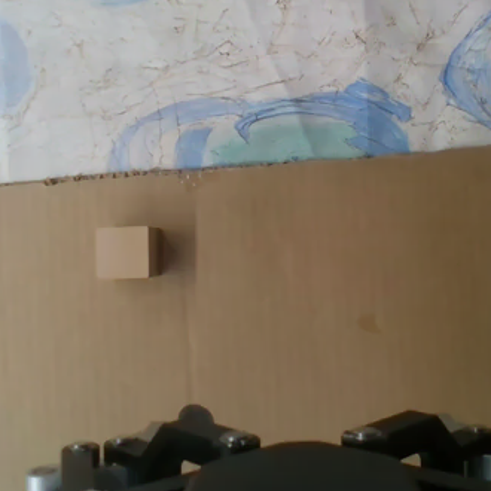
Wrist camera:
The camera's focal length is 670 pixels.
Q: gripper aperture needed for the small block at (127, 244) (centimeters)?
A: Around 3.9 centimeters, I'd say.
